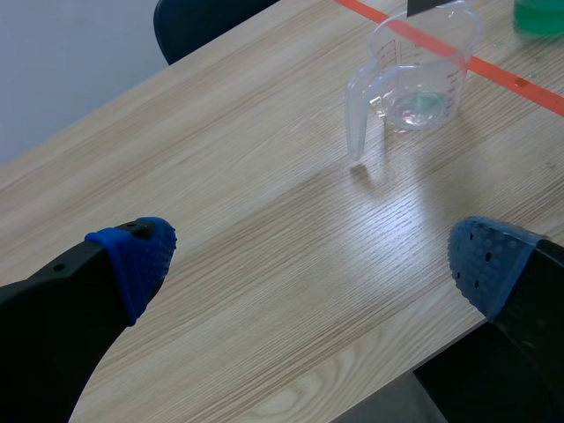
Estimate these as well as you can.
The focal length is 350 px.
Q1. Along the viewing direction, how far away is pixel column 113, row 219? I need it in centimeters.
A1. around 42.2 cm

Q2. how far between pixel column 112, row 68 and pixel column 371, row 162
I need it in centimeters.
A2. around 75.4 cm

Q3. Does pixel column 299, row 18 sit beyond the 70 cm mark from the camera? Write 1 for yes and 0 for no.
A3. 0

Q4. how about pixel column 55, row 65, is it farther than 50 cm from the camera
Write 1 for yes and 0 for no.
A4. 1

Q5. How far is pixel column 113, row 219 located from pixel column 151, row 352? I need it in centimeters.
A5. around 18.7 cm

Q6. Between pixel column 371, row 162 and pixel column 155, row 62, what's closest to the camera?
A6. pixel column 371, row 162

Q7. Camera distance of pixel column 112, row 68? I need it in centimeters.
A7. around 82.5 cm

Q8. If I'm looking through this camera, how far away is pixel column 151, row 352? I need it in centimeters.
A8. around 31.0 cm

